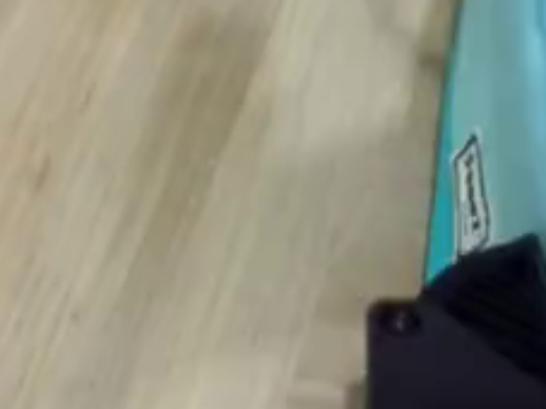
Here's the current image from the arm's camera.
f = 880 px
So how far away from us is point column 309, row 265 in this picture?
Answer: 27.7 cm.
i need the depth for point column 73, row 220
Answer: Somewhere near 29.2 cm.
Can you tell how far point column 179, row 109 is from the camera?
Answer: About 30.3 cm from the camera.
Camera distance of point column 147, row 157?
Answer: The depth is 29.8 cm.
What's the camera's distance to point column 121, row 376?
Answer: Close to 27.1 cm.
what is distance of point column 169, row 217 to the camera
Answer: Its depth is about 28.9 cm.
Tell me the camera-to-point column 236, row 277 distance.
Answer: Around 27.8 cm.
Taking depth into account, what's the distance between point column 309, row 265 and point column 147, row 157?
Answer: roughly 6.7 cm
